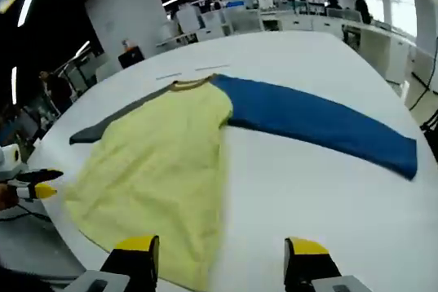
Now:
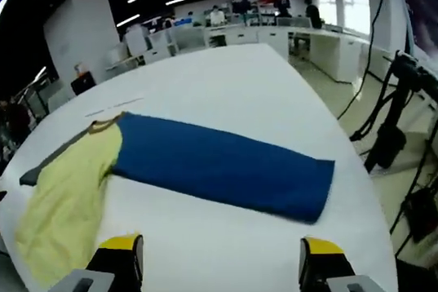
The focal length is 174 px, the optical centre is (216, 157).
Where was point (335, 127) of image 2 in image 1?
[409, 116]
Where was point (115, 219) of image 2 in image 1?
[249, 168]
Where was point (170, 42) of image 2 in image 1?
[224, 23]
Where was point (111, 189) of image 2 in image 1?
[231, 140]
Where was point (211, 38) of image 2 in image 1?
[263, 22]
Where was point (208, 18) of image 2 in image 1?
[256, 3]
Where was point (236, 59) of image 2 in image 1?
[311, 43]
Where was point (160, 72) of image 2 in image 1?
[233, 46]
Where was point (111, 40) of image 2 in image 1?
[160, 18]
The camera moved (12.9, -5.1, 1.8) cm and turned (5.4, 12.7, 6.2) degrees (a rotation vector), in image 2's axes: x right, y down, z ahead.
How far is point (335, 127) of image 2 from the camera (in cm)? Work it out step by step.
In image 1: (409, 116)
Lens distortion: too large to triangulate
Depth ≈ 23.9 cm
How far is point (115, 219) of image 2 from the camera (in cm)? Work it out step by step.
In image 1: (249, 168)
Lens distortion: too large to triangulate
Depth ≈ 19.0 cm
